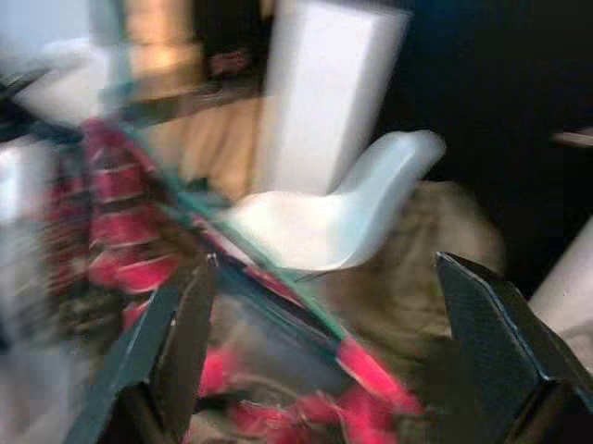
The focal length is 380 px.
Q1. How far off is the point at <479, 293> from whoever took this picture? (Unit: m) Leave out the unit.
A1. 0.091

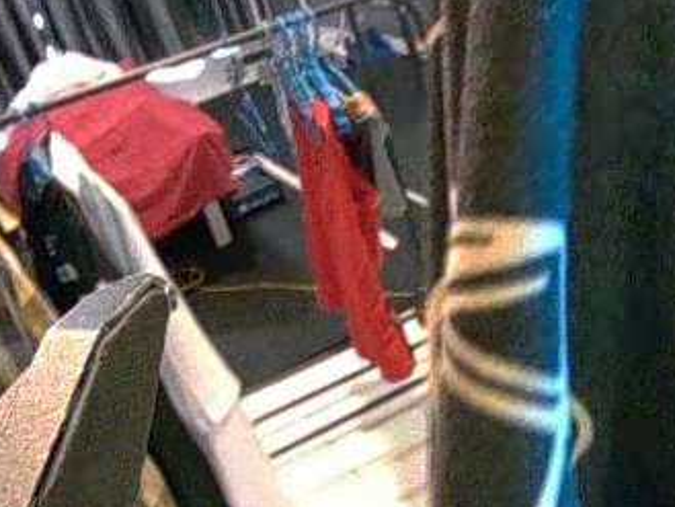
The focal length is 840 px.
Q2. How far off is the point at <50, 263> from whoever took this picture? (Unit: m) Leave out the unit.
A2. 1.067

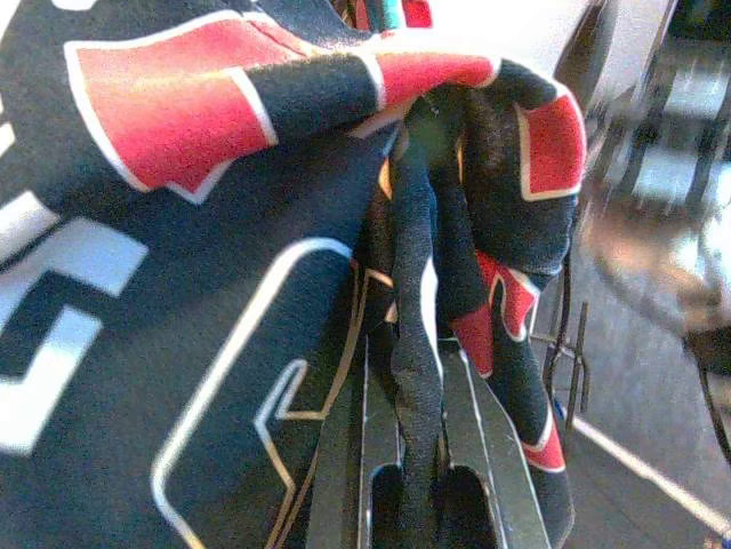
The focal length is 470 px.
Q3. How far off is the point at <460, 498> from whoever took this picture? (Unit: m) Leave out the unit.
A3. 0.066

